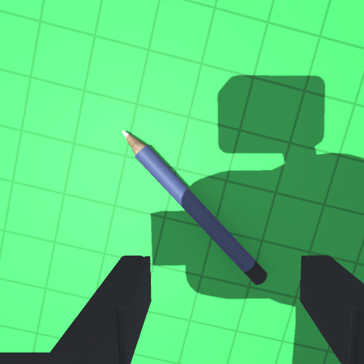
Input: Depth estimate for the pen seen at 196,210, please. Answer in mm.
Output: About 158mm.
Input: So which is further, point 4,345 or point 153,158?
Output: Point 4,345.
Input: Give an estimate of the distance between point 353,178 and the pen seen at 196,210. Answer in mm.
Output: About 97mm.
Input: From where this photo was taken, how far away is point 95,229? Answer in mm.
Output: About 172mm.
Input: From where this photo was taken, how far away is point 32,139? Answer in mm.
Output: About 167mm.
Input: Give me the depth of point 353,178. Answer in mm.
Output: About 162mm.
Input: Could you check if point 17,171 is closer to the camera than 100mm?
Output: No.
